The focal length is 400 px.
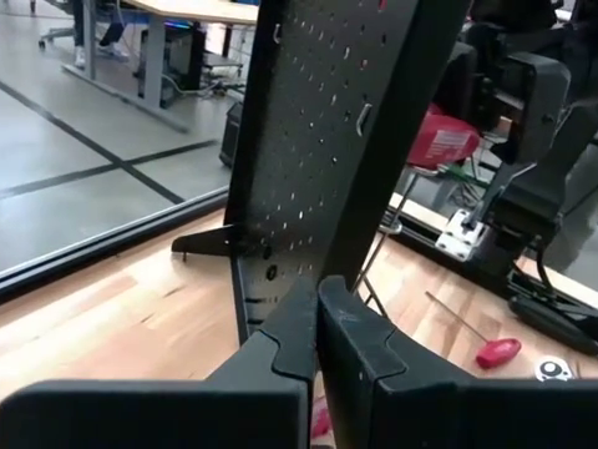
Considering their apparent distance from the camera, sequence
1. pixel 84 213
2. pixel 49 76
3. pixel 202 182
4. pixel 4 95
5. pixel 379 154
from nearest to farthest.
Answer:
pixel 379 154 → pixel 84 213 → pixel 202 182 → pixel 4 95 → pixel 49 76

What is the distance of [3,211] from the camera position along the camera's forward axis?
1647mm

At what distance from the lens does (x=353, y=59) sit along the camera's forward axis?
0.19 metres

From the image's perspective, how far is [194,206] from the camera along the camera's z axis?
1.854ft

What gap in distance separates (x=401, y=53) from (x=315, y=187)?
0.292ft

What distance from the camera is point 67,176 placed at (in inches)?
78.42

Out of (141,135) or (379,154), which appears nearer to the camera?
(379,154)

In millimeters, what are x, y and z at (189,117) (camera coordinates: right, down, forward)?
(-848, -825, 3098)

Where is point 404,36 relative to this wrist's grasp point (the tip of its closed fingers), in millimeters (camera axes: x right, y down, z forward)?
(33, -87, 37)

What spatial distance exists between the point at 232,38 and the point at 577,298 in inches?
176.51

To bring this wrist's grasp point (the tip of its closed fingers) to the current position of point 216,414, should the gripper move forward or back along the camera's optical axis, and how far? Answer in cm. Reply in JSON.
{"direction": "back", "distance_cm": 7.5}

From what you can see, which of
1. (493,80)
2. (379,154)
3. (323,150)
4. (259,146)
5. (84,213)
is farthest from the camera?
(84,213)

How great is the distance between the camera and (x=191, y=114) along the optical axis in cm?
315.8

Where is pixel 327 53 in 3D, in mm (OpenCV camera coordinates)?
(15, -96, 229)

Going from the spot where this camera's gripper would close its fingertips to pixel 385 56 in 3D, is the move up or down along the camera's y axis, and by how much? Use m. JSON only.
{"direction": "up", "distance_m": 0.085}

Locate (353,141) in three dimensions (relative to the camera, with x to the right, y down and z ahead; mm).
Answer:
(23, -36, 177)

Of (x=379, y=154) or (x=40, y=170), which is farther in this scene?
(x=40, y=170)

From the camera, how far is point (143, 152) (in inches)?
95.46

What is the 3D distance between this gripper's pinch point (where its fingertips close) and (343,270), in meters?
0.08

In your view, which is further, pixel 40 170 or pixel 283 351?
pixel 40 170

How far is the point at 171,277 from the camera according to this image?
45.4 centimetres

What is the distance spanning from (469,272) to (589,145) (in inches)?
9.01

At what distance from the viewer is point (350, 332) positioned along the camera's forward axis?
2.92 inches

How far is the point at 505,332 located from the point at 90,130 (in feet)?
8.62

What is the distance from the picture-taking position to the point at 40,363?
1.065ft

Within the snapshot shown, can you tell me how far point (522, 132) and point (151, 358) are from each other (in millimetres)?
335

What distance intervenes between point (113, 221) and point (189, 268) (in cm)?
148.9
